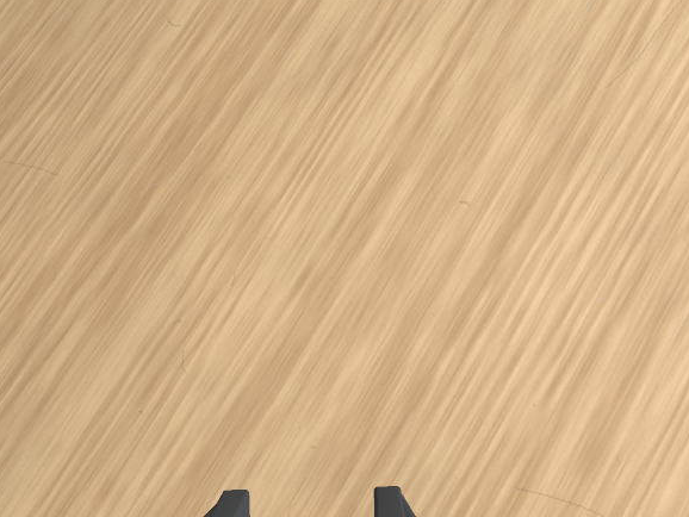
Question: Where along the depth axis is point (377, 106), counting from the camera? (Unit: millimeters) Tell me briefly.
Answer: From where the picture was taken, point (377, 106) is about 202 mm away.

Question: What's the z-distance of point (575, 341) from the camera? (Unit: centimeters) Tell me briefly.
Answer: The camera is separated from point (575, 341) by 17 cm.

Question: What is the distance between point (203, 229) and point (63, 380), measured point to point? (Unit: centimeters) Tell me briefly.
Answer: In the real scene, point (203, 229) and point (63, 380) are separated by 6 cm, point to point.

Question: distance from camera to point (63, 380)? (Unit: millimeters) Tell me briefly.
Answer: Measured from the camera, point (63, 380) is 198 mm away.

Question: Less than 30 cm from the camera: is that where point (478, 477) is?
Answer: Yes

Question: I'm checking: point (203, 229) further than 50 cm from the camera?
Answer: No

